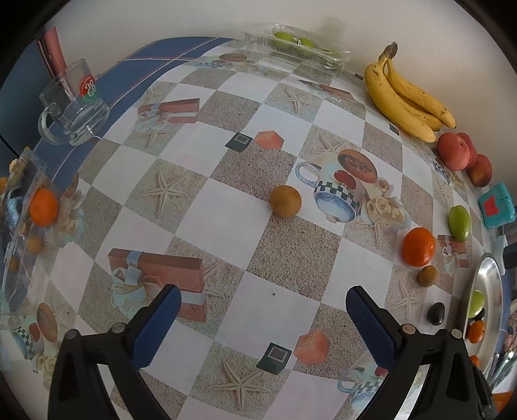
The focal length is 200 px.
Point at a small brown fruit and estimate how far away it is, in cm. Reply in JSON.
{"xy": [284, 199], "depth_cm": 15.4}
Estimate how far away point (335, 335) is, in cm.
14.3
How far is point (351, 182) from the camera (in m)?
0.19
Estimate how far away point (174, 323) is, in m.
0.13
